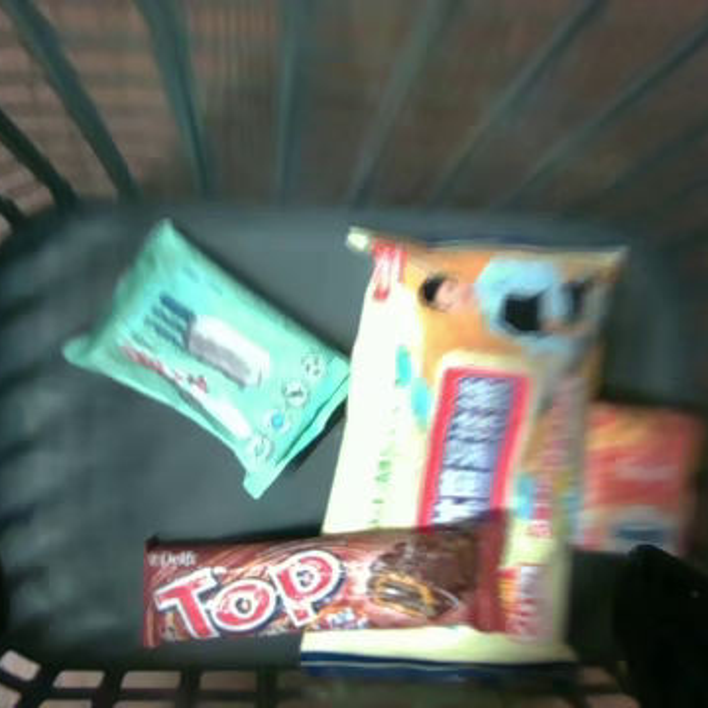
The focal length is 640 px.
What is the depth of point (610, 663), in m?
0.32
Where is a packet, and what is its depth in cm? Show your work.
Location: (193, 341)
Edges: (117, 290), (312, 439)
Apparent size = sqrt((312 - 117)**2 + (439 - 290)**2) = 245 px
Real size ~ 11.5 cm
Depth = focal length * real size / apparent size = 640 * 11.5 / 245 = 30.0 cm
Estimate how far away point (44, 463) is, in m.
0.32
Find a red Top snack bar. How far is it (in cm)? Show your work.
Location: (372, 579)
Edges: (146, 592), (493, 576)
Apparent size = sqrt((493 - 146)**2 + (592 - 576)**2) = 347 px
Real size ~ 16.5 cm
Depth = focal length * real size / apparent size = 640 * 16.5 / 347 = 30.4 cm
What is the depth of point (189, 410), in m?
0.29
